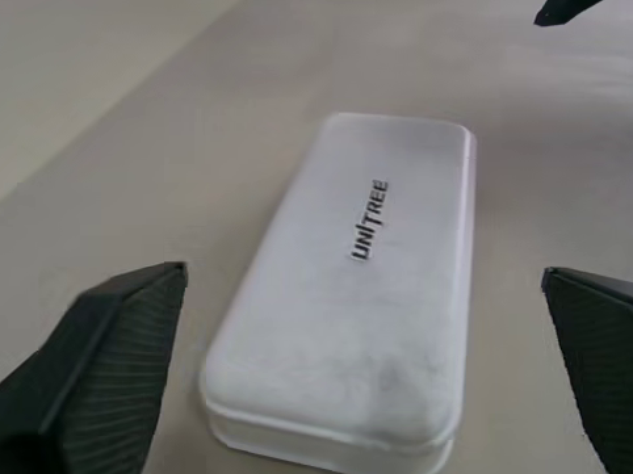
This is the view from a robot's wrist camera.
In this photo, does the spot at (585, 416) lie less than 100 mm from the point the shot was taken from? Yes or no?
=> Yes.
Depth to the spot at (16, 214), please. [mm]
=> 261 mm.
Range to the spot at (82, 319)? [mm]
=> 70 mm.
What distance is the spot at (151, 415) from the camera at? [mm]
=> 82 mm.
The spot at (256, 1) and the spot at (101, 126): which one is nearer to the camera?
=> The spot at (101, 126).
Along the viewing direction, how far away is the spot at (589, 87)? [mm]
=> 327 mm.
How far is the spot at (585, 416) located from the spot at (256, 1)? [mm]
=> 460 mm.
